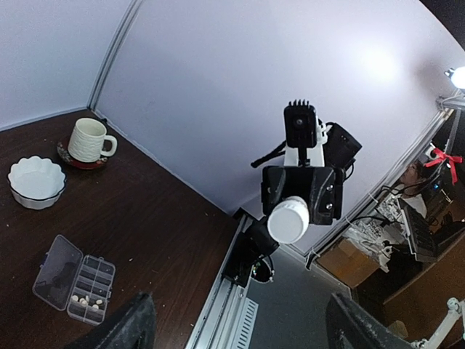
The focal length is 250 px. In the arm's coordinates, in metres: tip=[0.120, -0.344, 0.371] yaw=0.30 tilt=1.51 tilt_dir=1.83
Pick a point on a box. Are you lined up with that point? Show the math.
Box: pixel (67, 275)
Where the gripper would land if lowered straight down: below the picture
Error right in the picture ≈ -0.147 m
Error up in the picture ≈ 0.157 m
Picture right, in the arm's axes = (cos(yaw), sin(yaw)) = (cos(0.30), sin(0.30)) = (0.955, 0.296)
Picture up, in the arm's axes = (-sin(yaw), cos(yaw)) = (-0.296, 0.955)
Move = error right * picture right + error up * picture up = -0.147 * (0.955, 0.296) + 0.157 * (-0.296, 0.955) = (-0.187, 0.106) m
New position = tip + move = (0.120, -0.344) + (-0.187, 0.106) = (-0.067, -0.238) m
Length of the move = sqrt((-0.187)^2 + 0.106^2) = 0.215 m
Lined up (within 0.02 m)? 0.215 >= 0.02, so no
